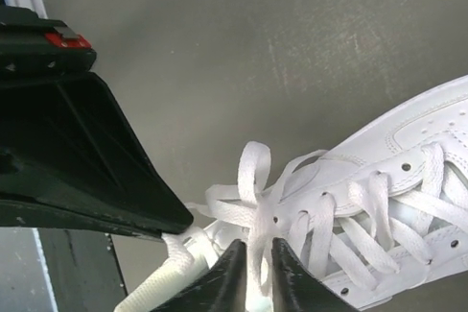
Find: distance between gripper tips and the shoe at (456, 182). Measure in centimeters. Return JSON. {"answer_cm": 9.0}
